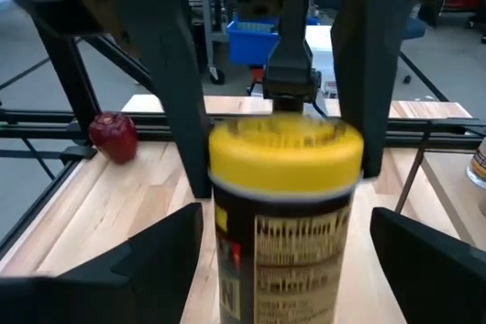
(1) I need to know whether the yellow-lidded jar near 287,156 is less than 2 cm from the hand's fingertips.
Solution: Nope.
